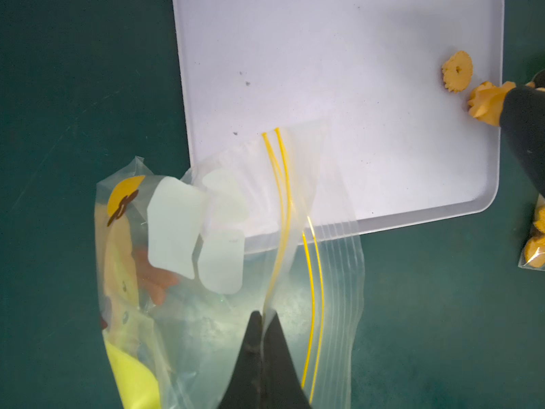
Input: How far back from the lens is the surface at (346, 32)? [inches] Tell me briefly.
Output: Looking through the camera, the surface at (346, 32) is about 9.2 in away.
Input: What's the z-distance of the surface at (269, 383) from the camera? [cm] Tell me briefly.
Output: The camera sees the surface at (269, 383) at a depth of 6.4 cm.
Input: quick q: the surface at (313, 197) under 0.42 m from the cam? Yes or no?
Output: Yes
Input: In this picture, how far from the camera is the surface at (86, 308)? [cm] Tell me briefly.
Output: The depth of the surface at (86, 308) is 19.6 cm.
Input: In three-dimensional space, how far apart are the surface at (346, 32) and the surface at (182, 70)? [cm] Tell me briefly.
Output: The distance from the surface at (346, 32) to the surface at (182, 70) is 16.9 cm.
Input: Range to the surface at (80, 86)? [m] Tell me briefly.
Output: The distance between the lens and the surface at (80, 86) is 0.176 m.
